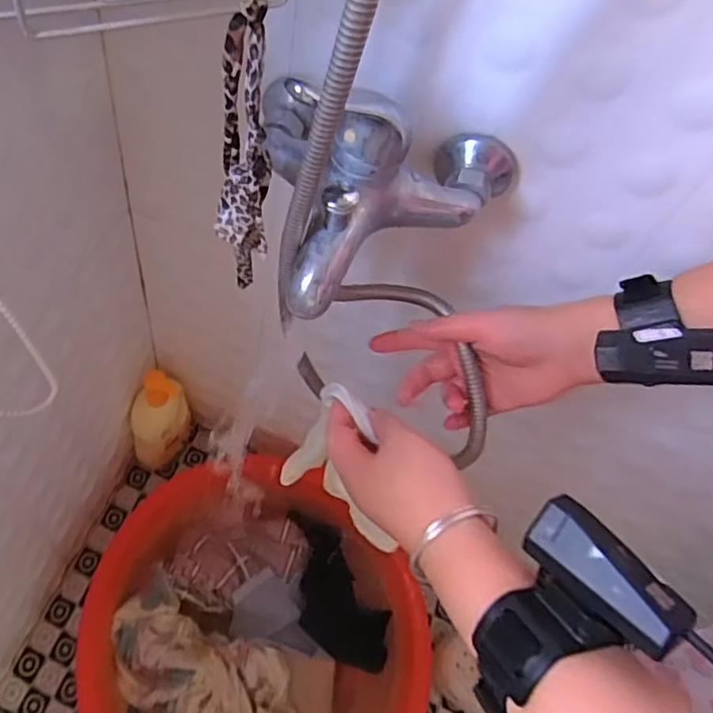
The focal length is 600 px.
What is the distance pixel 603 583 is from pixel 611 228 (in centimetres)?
25.9

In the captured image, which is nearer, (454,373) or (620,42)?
(620,42)

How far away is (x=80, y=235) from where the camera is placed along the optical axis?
58.2 centimetres

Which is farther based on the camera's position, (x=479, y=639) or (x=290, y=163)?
(x=290, y=163)

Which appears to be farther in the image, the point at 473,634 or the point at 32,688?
the point at 32,688

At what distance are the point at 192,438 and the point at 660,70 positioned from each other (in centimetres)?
84.8

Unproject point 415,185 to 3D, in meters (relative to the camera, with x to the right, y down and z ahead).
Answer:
(0.039, -0.124, 0.411)

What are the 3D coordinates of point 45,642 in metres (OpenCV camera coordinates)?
(-0.449, 0.387, 0.893)

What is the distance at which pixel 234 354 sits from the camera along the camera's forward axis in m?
0.842

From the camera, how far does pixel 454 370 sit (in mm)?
503

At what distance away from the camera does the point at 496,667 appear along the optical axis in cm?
32.0

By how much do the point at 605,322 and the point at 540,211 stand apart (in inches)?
3.71

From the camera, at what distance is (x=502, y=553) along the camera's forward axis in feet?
1.146

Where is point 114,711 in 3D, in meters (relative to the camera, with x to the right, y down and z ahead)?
(-0.316, 0.430, 0.828)

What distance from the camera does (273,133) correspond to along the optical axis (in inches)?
16.52

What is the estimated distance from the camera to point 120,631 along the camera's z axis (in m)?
0.849

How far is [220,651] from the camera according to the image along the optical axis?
86.5 cm

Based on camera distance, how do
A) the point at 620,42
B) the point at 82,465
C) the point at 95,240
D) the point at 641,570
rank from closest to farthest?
the point at 641,570, the point at 620,42, the point at 95,240, the point at 82,465

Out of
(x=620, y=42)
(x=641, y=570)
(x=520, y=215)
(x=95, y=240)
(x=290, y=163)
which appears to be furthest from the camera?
(x=95, y=240)

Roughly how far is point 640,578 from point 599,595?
0.020 metres

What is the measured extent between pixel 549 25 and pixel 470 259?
0.214 meters

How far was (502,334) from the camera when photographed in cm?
45.6

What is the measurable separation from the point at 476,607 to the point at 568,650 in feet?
0.143
